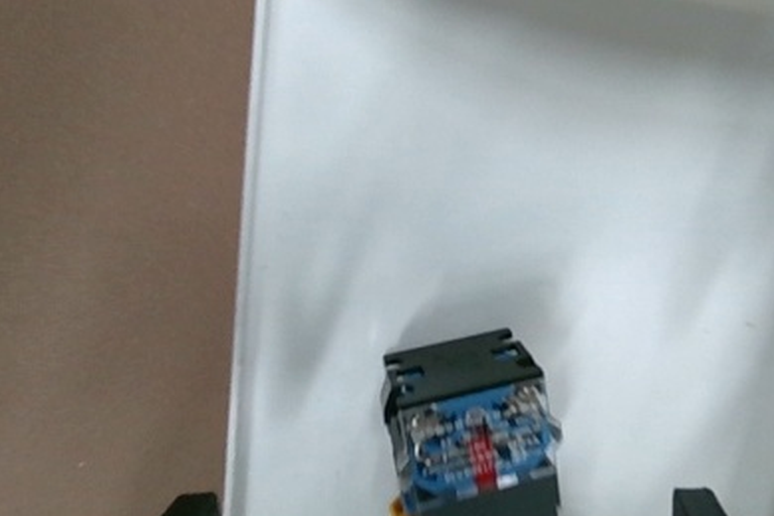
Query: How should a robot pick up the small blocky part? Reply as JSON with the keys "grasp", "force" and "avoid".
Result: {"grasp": "close the fingers on two opposite sides of the body", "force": "gentle but firm", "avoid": "pressing on the small metal pieces"}
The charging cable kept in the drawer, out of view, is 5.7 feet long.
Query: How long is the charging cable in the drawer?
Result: 5.7 feet
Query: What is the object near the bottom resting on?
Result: A smooth white surface
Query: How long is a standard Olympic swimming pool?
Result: A standard Olympic swimming pool is 50 metres long.
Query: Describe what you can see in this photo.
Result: A small blocky part, black with a blue middle and a red strip, sits on a white surface with a raised edge. To the left is a plain brown area. Two dark gripper tips show at the bottom edge of the photo.
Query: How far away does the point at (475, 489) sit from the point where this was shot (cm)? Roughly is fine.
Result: Around 17 cm.
